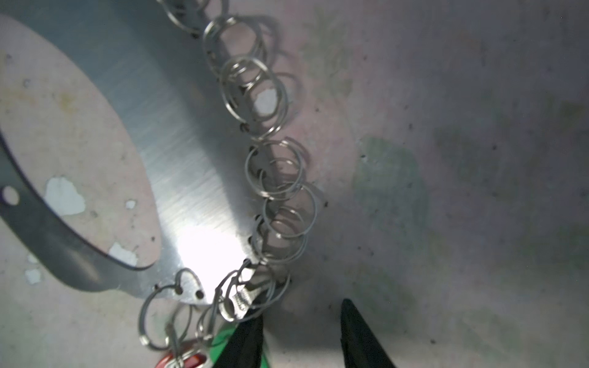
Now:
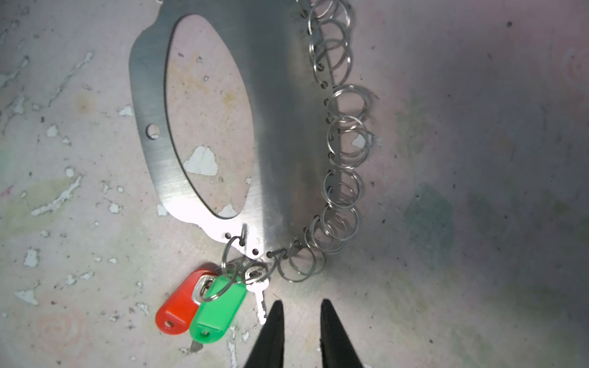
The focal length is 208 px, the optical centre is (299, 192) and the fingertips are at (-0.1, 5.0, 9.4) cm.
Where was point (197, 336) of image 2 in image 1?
out of view
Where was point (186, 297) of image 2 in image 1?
out of view
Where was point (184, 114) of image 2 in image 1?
[16, 142]
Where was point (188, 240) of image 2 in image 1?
[80, 304]
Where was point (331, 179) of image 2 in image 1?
[257, 159]
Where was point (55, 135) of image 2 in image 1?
out of view
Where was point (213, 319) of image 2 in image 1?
out of view
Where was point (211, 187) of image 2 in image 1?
[84, 228]
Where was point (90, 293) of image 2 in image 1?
out of view
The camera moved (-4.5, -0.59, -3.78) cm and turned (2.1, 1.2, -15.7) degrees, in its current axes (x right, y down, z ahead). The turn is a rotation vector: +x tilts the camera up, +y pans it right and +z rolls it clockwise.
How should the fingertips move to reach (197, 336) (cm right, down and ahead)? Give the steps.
In image 1: out of view, so can't triangulate
Depth by eye ≈ 12.4 cm
Right of the camera ≈ -6.1 cm
Down from the camera ≈ 8.0 cm
Offset = (right, down, depth) - fingertips = (-6.1, 8.0, 12.4) - (-0.1, 5.0, 9.4) = (-6.0, 3.0, 3.0) cm
Would the fingertips close on that exact spot? no
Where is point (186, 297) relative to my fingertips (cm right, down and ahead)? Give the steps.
In image 1: out of view, so can't triangulate
Depth by eye ≈ 12.9 cm
Right of the camera ≈ -7.0 cm
Down from the camera ≈ 6.1 cm
Offset = (right, down, depth) - fingertips = (-7.0, 6.1, 12.9) - (-0.1, 5.0, 9.4) = (-6.9, 1.1, 3.5) cm
Would the fingertips close on that exact spot? no
